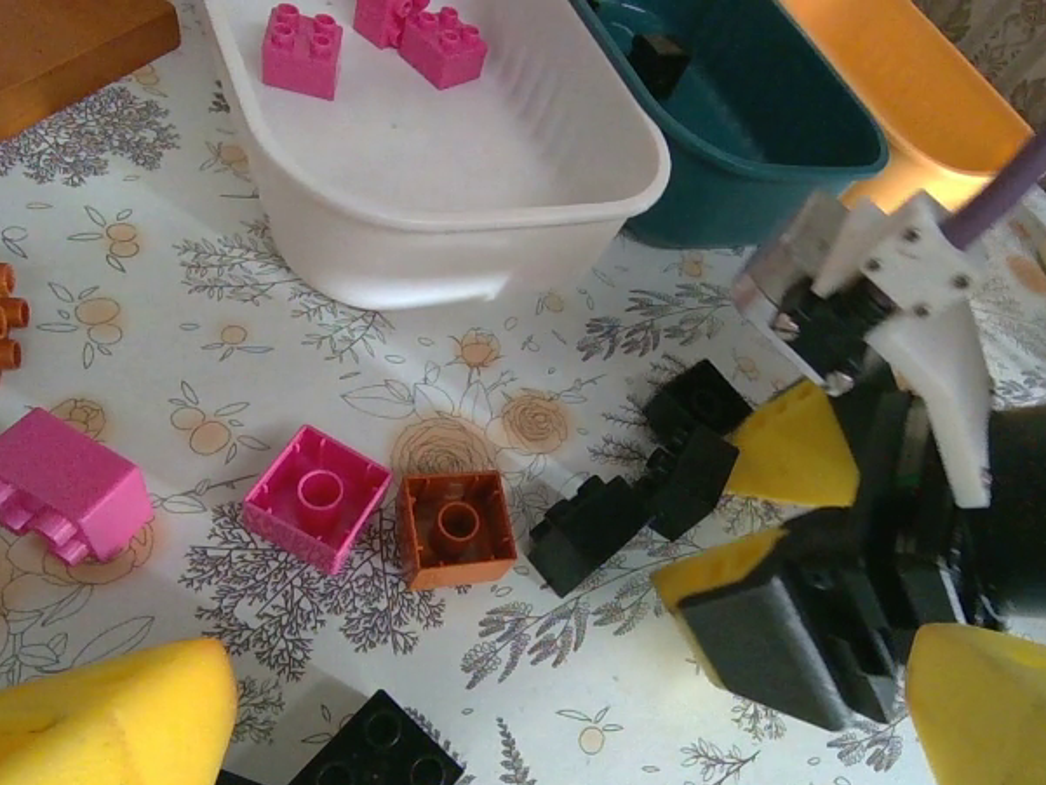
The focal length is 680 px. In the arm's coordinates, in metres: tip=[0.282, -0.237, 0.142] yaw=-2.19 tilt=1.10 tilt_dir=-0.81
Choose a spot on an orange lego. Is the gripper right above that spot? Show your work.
Orange lego: pixel (458, 528)
Where the gripper would land: (428, 771)
Error right in the picture ≈ 0.004 m
Error up in the picture ≈ 0.072 m
Picture right, in the arm's axes = (cos(yaw), sin(yaw)) = (cos(-2.19), sin(-2.19)) = (-0.580, -0.814)
Picture up, in the arm's axes = (-sin(yaw), cos(yaw)) = (0.814, -0.580)
Move = error right * picture right + error up * picture up = 0.004 * (-0.580, -0.814) + 0.072 * (0.814, -0.580) = (0.056, -0.045) m
Goal = tip + move = (0.282, -0.237) + (0.056, -0.045) = (0.338, -0.282) m
Length of the move = sqrt(0.056^2 + (-0.045)^2) = 0.072 m
Lined up (within 0.02 m)? 0.072 >= 0.02, so no
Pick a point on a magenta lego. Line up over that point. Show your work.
Magenta lego: pixel (319, 498)
Where the gripper would land: (428, 771)
Error right in the picture ≈ -0.041 m
Error up in the picture ≈ 0.074 m
Picture right, in the arm's axes = (cos(yaw), sin(yaw)) = (cos(-2.19), sin(-2.19)) = (-0.580, -0.814)
Picture up, in the arm's axes = (-sin(yaw), cos(yaw)) = (0.814, -0.580)
Move = error right * picture right + error up * picture up = -0.041 * (-0.580, -0.814) + 0.074 * (0.814, -0.580) = (0.084, -0.010) m
Goal = tip + move = (0.282, -0.237) + (0.084, -0.010) = (0.366, -0.247) m
Length of the move = sqrt(0.084^2 + (-0.010)^2) = 0.085 m
Lined up to begin with (within 0.02 m)? 0.085 >= 0.02, so no
